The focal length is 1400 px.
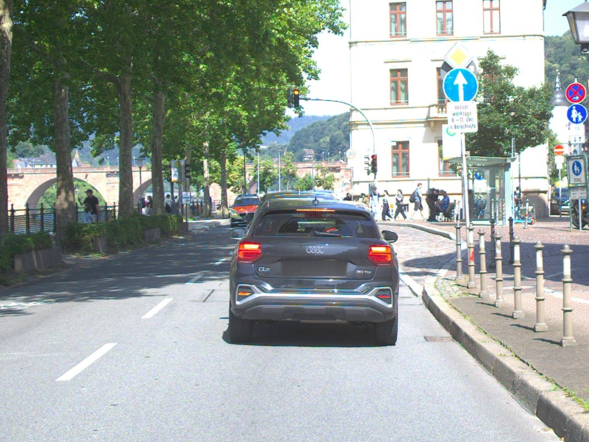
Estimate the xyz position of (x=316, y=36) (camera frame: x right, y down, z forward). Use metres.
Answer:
(0.94, -7.88, 60.54)

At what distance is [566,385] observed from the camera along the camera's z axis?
34.0 ft

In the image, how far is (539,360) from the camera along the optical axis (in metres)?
11.9

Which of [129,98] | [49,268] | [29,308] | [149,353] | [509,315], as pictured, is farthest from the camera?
[129,98]

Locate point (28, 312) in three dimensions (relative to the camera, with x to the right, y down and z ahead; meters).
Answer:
(-3.72, 1.27, 19.76)

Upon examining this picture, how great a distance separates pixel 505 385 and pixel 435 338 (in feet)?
13.0

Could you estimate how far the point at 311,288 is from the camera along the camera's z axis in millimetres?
13859

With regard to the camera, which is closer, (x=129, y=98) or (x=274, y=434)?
(x=274, y=434)

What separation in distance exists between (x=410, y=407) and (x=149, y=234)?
3721 cm

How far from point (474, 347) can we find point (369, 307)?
53.5 inches

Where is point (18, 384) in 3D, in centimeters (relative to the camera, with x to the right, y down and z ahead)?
(-234, 138, 1196)

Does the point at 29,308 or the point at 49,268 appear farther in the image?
the point at 49,268

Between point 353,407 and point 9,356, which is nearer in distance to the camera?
point 353,407

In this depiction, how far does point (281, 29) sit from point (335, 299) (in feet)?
111

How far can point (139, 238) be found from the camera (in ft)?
146

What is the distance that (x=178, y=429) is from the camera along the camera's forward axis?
9.49 meters

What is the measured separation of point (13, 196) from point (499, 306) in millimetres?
16337

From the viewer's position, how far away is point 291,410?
10264 millimetres

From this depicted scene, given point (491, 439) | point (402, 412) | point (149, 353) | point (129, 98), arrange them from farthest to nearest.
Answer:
point (129, 98) → point (149, 353) → point (402, 412) → point (491, 439)

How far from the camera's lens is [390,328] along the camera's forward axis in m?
14.5

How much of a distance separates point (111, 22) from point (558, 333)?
29672 millimetres

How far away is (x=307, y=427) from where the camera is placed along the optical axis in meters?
9.38

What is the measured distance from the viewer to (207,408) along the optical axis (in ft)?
33.8
